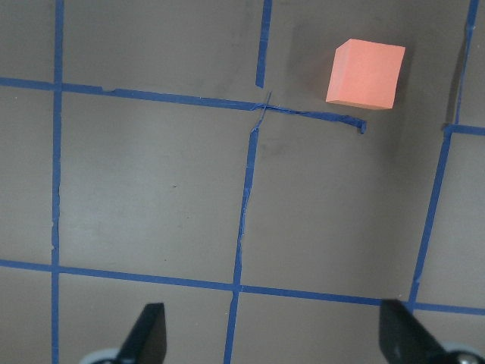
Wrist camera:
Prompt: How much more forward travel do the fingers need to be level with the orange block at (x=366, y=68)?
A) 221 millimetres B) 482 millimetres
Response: A

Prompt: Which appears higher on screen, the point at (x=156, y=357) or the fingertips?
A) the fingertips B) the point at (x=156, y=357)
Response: A

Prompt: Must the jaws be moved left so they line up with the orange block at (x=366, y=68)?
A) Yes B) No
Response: B

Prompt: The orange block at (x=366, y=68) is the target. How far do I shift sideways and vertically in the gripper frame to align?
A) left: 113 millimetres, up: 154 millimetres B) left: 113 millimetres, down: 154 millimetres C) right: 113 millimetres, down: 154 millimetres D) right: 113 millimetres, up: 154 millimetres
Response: D

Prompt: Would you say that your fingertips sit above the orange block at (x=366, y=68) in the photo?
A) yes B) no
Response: B

